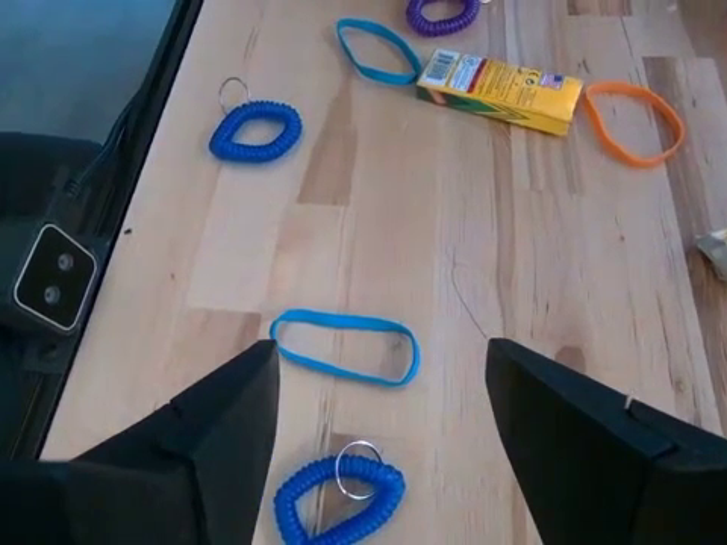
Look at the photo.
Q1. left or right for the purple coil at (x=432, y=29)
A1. Right.

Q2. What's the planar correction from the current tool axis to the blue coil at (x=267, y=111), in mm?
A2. 62 mm to the left, 42 mm up.

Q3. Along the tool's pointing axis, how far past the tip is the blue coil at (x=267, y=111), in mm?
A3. 233 mm.

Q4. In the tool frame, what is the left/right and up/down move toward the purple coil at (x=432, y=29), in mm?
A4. 48 mm to the right, 95 mm up.

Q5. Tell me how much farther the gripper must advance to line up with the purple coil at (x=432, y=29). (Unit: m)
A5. 0.282 m.

